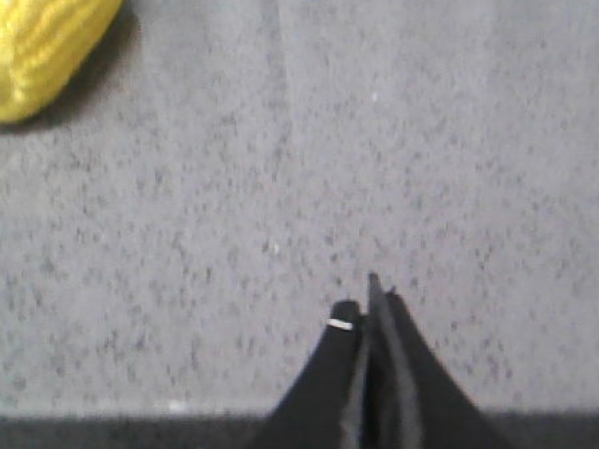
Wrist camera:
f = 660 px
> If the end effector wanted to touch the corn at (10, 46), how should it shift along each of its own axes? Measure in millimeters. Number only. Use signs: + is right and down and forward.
[-144, -23, 167]
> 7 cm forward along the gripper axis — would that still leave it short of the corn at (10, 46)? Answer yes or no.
Yes
